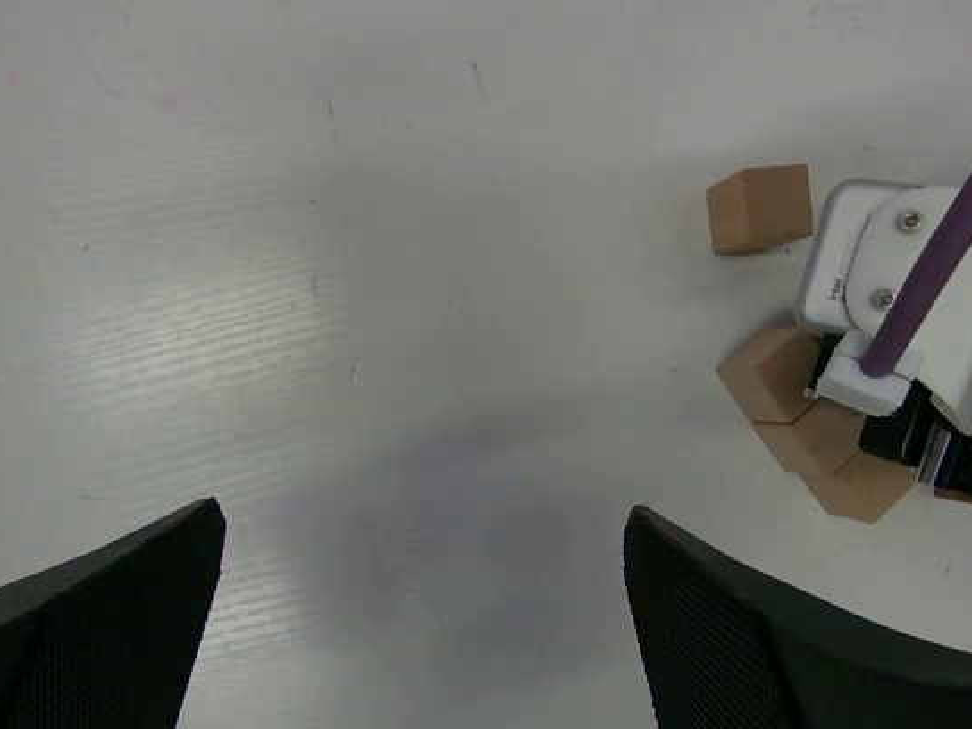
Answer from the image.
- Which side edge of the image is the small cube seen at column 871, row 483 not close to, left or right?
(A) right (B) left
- B
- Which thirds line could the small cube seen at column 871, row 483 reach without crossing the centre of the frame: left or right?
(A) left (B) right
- B
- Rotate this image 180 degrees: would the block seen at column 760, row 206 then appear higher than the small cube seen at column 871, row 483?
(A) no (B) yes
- A
